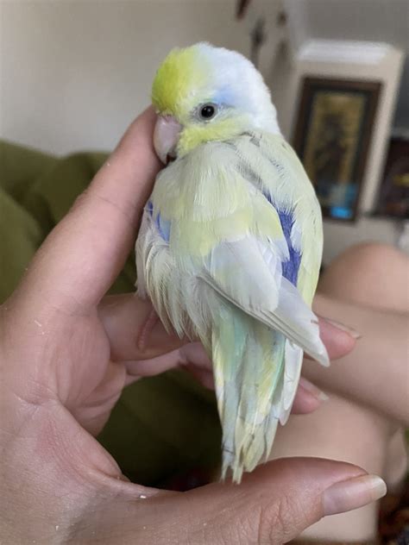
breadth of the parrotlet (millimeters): 50
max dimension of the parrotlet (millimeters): 115
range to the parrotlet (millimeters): 199
